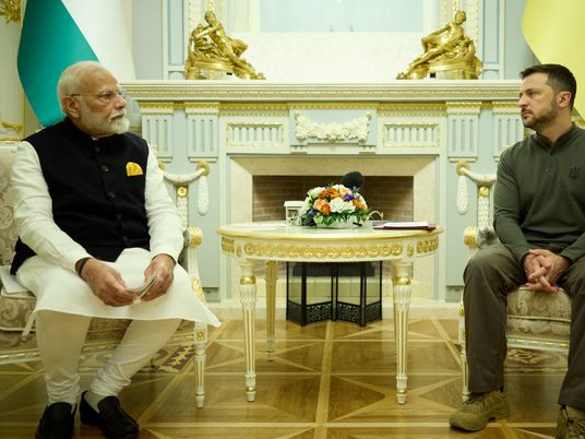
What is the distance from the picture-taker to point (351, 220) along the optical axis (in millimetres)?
2666

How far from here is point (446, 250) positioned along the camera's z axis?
13.8ft

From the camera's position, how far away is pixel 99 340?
7.11ft

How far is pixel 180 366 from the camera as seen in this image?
2960 millimetres

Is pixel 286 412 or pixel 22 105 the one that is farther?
pixel 22 105

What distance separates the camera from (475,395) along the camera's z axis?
2138mm

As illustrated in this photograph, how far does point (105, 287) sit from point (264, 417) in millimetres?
781

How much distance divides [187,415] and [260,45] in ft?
10.6

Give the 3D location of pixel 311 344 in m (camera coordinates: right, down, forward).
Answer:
(0.11, 0.69, 3.32)

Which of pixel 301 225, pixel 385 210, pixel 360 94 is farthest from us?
pixel 385 210

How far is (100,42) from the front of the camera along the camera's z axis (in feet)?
14.2

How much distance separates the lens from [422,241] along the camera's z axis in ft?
8.01

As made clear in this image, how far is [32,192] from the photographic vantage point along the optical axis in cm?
215

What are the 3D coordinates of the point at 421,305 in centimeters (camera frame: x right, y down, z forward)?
(90, 60, 413)

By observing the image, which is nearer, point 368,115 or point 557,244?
point 557,244

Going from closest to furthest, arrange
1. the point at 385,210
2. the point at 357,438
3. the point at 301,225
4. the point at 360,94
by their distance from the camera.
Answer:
the point at 357,438 → the point at 301,225 → the point at 360,94 → the point at 385,210

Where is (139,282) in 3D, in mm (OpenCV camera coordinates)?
(-515, 212, 2062)

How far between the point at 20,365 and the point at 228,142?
1991 mm

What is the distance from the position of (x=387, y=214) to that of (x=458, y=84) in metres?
1.45

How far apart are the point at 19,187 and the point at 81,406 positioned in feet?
2.67

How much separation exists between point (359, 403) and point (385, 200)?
289 centimetres

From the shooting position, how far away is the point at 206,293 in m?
4.34
